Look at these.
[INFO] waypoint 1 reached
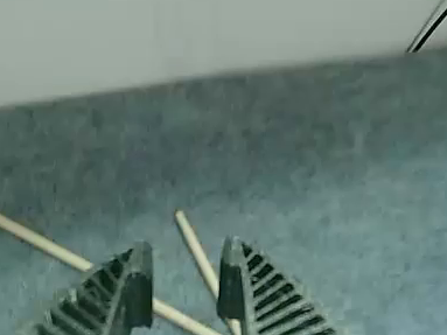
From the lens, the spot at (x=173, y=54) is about 352 mm away.
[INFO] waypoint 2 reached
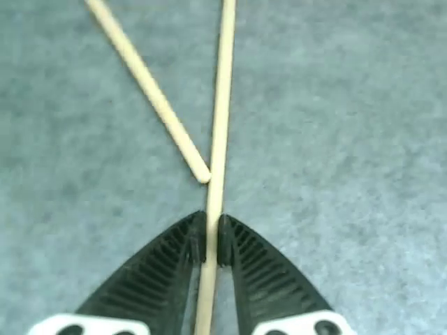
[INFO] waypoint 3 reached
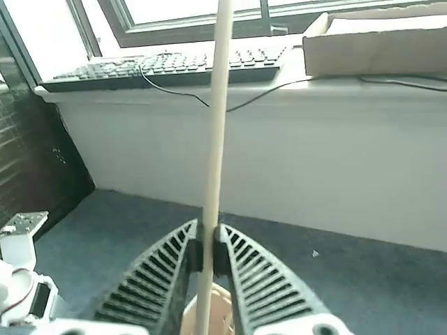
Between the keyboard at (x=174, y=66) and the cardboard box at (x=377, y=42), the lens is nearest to the cardboard box.
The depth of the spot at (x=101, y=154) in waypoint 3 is 757 mm.
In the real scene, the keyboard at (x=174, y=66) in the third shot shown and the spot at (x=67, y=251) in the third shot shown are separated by 455 mm, point to point.
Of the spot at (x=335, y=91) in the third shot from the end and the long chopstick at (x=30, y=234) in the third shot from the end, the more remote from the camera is the spot at (x=335, y=91) in the third shot from the end.
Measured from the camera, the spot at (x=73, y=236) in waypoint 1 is 305 mm away.
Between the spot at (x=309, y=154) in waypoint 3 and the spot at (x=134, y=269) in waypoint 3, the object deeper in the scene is the spot at (x=309, y=154) in waypoint 3.
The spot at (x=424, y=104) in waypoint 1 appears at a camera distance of 419 mm.
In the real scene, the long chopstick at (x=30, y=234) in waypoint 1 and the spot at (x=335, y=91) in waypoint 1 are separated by 247 mm, point to point.
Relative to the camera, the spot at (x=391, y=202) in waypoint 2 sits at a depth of 149 mm.
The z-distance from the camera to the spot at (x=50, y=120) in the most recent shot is 741 mm.
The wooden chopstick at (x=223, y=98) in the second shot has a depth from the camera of 144 mm.
